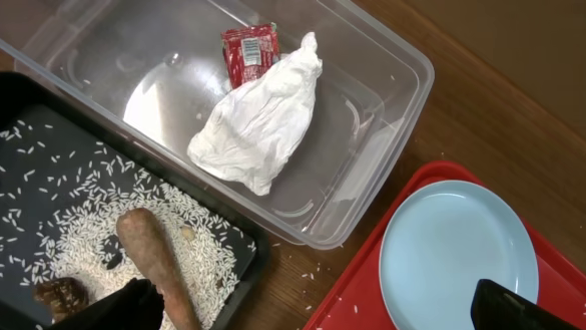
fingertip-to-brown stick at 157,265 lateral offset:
left by 13.0 centimetres
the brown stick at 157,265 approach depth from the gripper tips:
13.7 centimetres
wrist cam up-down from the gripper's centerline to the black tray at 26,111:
up by 0.1 centimetres
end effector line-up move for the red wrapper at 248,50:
left by 6.6 centimetres and up by 4.8 centimetres
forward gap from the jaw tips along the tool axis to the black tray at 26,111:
21.7 centimetres
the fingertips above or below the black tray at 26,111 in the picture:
below
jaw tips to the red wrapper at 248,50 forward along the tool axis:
27.0 centimetres
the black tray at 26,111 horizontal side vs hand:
left
